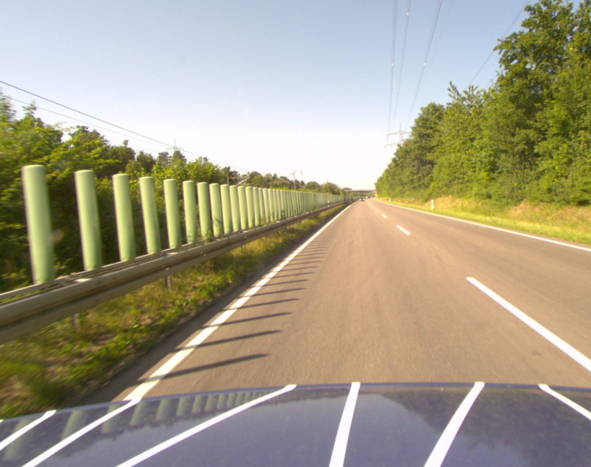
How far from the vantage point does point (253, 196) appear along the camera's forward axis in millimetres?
11859

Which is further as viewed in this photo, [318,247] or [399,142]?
[399,142]

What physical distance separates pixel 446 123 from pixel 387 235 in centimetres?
3109

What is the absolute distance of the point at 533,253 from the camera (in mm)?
8882

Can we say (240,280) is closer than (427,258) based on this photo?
Yes

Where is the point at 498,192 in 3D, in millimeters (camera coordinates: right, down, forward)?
(14038, -2747, 23034)

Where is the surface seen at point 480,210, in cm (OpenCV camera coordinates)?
(1259, -151, 2287)

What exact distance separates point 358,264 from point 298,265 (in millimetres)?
1514

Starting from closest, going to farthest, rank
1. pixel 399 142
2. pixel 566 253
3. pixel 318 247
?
pixel 566 253 → pixel 318 247 → pixel 399 142

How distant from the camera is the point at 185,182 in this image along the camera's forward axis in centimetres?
1324

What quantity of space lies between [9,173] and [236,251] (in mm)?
4266

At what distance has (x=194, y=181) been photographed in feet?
45.6

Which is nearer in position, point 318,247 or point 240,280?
point 240,280

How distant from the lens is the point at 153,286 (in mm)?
5535

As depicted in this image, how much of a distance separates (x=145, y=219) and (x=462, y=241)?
32.6ft

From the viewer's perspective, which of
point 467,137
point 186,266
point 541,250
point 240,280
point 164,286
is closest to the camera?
point 164,286

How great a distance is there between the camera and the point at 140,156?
68.5 meters

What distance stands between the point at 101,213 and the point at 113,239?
3711 millimetres

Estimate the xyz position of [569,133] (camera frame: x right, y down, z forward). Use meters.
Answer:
(13.07, -4.66, 15.13)

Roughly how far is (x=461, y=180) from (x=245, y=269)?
29.5 metres

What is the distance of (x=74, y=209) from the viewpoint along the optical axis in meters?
4.78

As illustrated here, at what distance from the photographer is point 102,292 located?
4.54 metres

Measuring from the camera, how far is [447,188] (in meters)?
39.8
